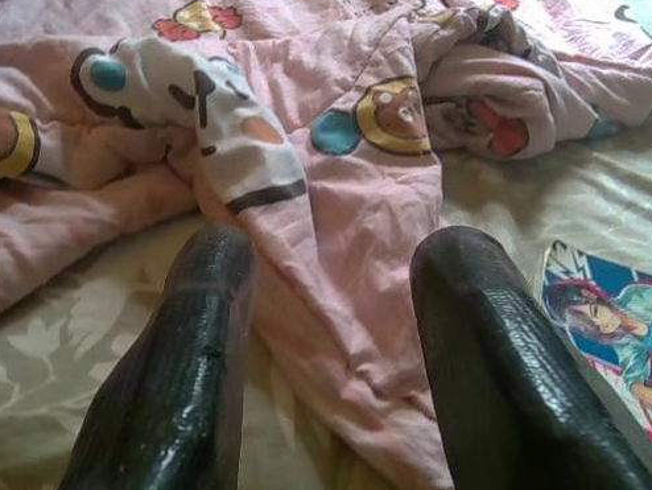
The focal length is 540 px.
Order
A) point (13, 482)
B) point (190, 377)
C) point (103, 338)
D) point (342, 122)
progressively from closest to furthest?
point (190, 377) → point (13, 482) → point (103, 338) → point (342, 122)

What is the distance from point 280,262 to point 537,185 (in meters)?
0.26

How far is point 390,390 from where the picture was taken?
0.29 meters

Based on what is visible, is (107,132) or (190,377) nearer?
(190,377)

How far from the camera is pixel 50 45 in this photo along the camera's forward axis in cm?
35.3

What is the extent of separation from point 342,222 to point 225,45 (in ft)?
0.78

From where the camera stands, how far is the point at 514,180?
1.490 ft

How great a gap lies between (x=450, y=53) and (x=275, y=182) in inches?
8.11

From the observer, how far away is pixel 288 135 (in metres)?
0.38

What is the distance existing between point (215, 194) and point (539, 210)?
263 mm

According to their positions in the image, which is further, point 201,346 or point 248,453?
point 248,453

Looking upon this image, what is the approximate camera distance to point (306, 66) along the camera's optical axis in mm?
427

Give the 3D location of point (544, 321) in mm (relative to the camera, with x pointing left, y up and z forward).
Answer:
(-28, -10, 70)

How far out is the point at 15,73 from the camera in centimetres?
34.8

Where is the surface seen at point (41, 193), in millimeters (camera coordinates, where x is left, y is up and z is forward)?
(187, 34, 334)

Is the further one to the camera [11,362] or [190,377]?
[11,362]

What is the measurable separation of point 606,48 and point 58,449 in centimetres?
63.3

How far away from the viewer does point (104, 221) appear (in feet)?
1.10

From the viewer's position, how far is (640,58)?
1.833 feet

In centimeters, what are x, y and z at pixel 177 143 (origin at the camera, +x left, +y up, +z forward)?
(10.1, 6.9, 35.1)

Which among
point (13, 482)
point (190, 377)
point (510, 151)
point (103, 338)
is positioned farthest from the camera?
point (510, 151)

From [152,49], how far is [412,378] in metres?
0.26

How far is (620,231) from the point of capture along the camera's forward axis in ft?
1.42
